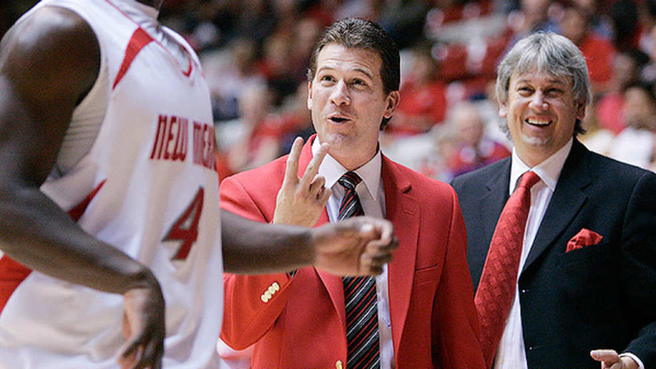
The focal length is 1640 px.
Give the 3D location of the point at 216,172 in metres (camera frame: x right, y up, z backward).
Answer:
(-0.22, 0.02, -3.22)

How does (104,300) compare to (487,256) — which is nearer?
(104,300)

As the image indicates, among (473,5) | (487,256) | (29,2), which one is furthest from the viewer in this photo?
(29,2)

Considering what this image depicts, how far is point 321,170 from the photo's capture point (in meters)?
5.85

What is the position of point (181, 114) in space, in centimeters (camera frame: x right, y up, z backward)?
(-26, 13, -294)

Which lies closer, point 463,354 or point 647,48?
point 463,354

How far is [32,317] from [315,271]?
271 centimetres

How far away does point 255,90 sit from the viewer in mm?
19922

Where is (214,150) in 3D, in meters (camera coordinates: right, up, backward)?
(-0.23, 0.07, -3.25)

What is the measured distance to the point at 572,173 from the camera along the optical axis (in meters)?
6.77

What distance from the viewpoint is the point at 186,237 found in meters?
2.97

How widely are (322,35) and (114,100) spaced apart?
11.6 ft

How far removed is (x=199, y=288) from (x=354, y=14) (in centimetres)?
1918

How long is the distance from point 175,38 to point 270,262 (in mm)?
494

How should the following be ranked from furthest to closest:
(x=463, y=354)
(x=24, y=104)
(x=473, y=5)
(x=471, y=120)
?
(x=473, y=5)
(x=471, y=120)
(x=463, y=354)
(x=24, y=104)

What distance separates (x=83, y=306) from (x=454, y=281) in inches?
119

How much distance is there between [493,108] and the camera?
16906 millimetres

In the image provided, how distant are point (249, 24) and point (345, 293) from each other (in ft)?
63.0

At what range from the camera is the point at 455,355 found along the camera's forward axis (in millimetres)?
5523

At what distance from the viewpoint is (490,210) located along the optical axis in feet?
22.8

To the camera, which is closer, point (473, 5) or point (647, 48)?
point (647, 48)

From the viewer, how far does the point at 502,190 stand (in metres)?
7.04

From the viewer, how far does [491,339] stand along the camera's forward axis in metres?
6.29
